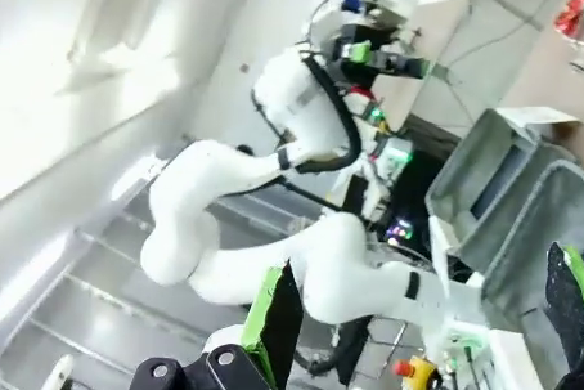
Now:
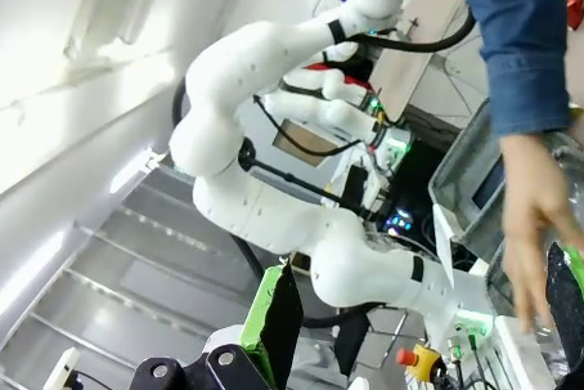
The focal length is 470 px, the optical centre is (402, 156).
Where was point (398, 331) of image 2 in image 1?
[397, 341]
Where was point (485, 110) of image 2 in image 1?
[484, 121]
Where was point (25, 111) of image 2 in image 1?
[28, 115]
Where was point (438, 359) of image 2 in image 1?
[434, 371]
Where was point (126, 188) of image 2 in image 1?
[128, 195]
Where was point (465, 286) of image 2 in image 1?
[461, 298]
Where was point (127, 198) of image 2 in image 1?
[129, 205]
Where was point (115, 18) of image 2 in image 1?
[119, 24]
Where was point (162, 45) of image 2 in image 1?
[167, 51]
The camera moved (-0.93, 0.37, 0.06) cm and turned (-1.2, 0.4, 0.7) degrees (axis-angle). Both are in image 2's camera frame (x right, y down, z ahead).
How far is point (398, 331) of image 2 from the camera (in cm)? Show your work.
Same point in image 1: (397, 341)
Lens distortion: too large to triangulate
Estimated depth: about 278.3 cm
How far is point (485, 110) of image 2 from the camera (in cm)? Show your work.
Same point in image 1: (484, 121)
Lens distortion: small
Corrected for the turn = (484, 121) rotated by (1.2, -0.4, -0.7) degrees = (480, 110)
Disparity in x = 480 - 485 = -5 px, too small to triangulate
Estimated depth: about 88.0 cm
